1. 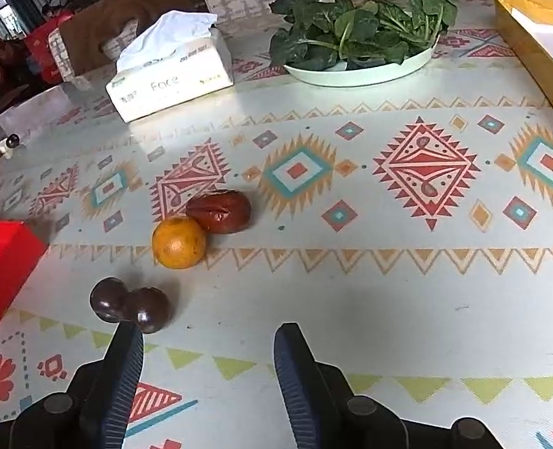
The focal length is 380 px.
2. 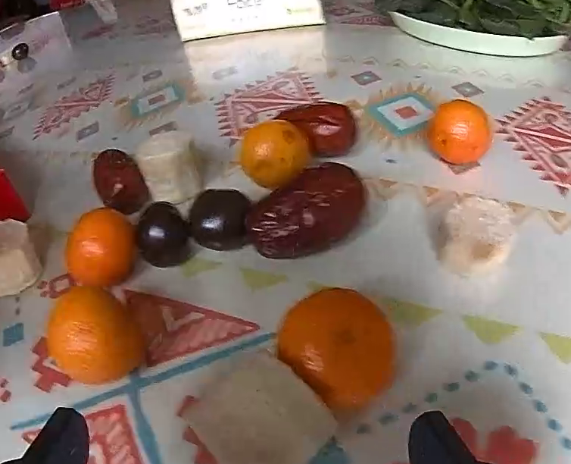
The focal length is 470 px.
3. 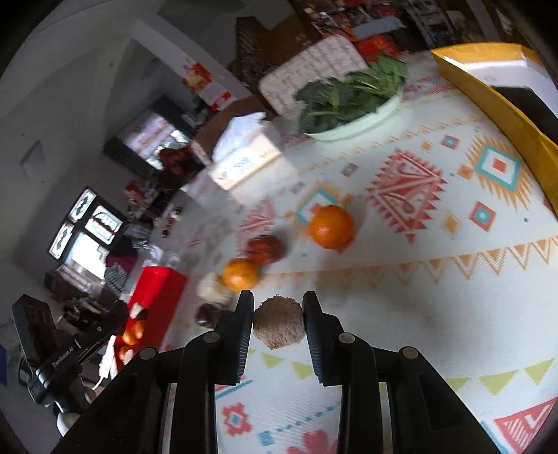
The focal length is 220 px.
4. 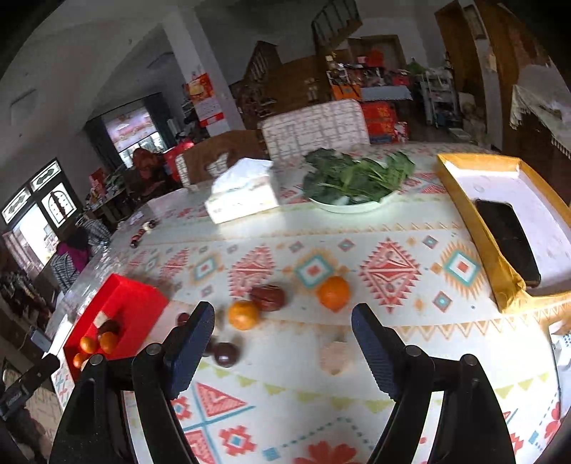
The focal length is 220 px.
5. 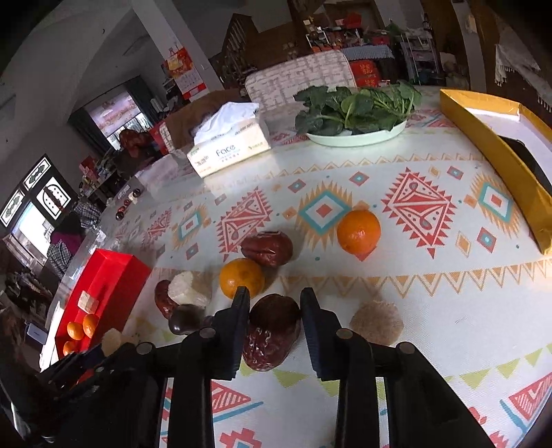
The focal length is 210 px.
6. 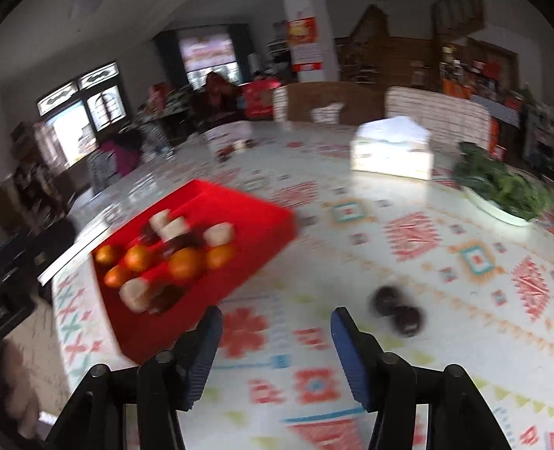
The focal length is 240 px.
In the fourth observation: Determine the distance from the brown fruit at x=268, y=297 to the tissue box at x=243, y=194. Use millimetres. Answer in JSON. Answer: {"answer_mm": 237}
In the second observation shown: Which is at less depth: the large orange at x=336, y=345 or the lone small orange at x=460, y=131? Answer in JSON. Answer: {"answer": "large orange"}
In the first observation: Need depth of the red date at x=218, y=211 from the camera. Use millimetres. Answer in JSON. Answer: {"answer_mm": 225}
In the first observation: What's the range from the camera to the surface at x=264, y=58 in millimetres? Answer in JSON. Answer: {"answer_mm": 442}
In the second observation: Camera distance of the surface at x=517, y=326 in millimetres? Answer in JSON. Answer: {"answer_mm": 154}
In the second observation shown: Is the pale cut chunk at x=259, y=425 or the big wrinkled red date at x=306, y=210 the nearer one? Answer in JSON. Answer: {"answer": "pale cut chunk"}
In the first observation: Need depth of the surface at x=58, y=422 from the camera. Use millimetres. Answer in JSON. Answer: {"answer_mm": 61}
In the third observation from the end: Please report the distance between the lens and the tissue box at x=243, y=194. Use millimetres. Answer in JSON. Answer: {"answer_mm": 396}
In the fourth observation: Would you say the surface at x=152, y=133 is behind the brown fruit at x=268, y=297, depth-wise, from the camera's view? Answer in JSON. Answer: {"answer": true}
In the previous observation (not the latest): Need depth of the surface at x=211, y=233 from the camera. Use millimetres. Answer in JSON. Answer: {"answer_mm": 245}
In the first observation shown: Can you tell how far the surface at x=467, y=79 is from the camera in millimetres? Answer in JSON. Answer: {"answer_mm": 296}
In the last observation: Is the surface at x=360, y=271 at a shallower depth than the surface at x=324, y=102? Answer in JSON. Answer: {"answer": true}
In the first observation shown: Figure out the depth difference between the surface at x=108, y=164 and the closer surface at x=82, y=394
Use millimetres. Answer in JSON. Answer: {"answer_mm": 295}
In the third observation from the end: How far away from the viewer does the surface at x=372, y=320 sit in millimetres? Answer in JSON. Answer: {"answer_mm": 88}
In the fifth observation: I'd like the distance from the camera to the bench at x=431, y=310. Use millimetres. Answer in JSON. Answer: {"answer_mm": 101}
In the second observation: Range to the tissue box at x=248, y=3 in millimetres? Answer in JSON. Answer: {"answer_mm": 395}
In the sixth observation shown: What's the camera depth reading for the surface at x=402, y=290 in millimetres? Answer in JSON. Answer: {"answer_mm": 199}
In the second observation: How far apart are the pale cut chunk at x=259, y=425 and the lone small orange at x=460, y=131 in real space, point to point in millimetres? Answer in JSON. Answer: {"answer_mm": 164}
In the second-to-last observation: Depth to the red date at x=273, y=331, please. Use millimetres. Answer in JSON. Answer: {"answer_mm": 106}
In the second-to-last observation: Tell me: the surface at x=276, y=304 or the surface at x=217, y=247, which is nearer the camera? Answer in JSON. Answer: {"answer": "surface at x=276, y=304"}
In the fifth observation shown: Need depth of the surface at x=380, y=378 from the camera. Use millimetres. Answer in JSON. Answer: {"answer_mm": 92}
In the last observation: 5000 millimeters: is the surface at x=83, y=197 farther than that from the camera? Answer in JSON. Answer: {"answer": false}
